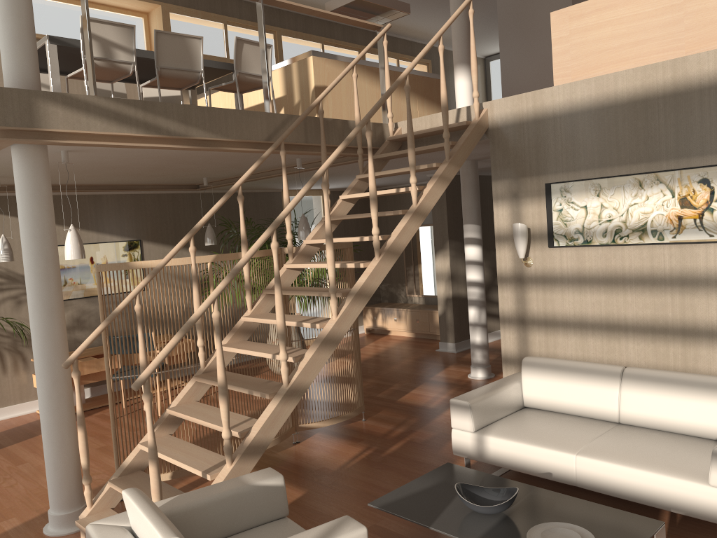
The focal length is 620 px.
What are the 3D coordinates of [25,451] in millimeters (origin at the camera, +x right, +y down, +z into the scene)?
(-2950, 1616, 5502)

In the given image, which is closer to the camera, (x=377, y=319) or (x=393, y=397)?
(x=393, y=397)

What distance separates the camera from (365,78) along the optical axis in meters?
6.99

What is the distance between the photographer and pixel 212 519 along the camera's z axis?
2.83 m

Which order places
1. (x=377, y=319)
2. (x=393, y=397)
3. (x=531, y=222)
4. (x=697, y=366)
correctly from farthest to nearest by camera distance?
(x=377, y=319)
(x=393, y=397)
(x=531, y=222)
(x=697, y=366)

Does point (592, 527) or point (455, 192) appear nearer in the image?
point (592, 527)

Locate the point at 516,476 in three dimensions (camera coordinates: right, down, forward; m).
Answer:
(1.07, 1.41, 4.22)

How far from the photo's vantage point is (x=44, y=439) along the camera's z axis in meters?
3.86

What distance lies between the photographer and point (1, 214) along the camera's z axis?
21.7 ft

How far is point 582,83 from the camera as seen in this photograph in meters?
4.44

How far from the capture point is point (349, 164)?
6.30 metres

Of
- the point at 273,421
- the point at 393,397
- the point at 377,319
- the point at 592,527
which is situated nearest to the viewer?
the point at 592,527

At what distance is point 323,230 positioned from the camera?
5.02 metres

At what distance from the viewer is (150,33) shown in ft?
26.7

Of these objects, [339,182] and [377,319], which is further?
[377,319]

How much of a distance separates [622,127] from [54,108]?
145 inches

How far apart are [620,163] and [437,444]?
8.25 ft

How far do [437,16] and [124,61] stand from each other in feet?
21.6

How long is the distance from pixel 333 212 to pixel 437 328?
450cm

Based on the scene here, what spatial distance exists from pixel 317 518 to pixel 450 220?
17.0 feet

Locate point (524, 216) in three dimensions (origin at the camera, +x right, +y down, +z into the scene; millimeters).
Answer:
(1305, -415, 4873)

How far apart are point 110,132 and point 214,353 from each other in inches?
63.8

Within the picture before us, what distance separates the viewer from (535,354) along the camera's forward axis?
4927 millimetres
